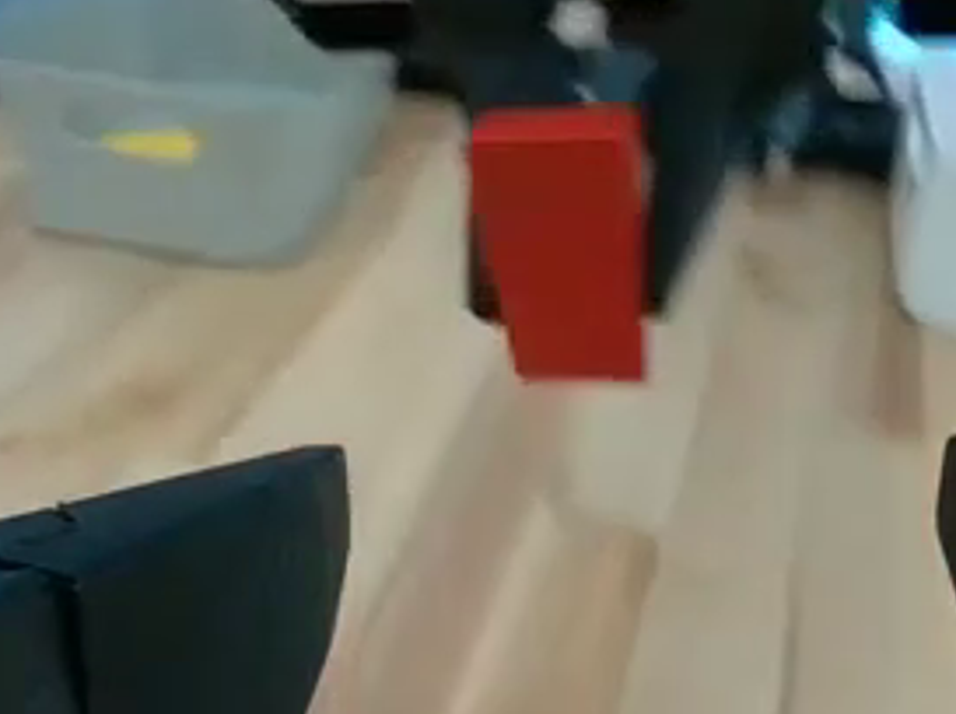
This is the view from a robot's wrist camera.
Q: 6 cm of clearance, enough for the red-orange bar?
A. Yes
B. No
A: A. Yes
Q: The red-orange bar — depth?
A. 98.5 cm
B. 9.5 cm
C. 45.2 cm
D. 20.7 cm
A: D. 20.7 cm
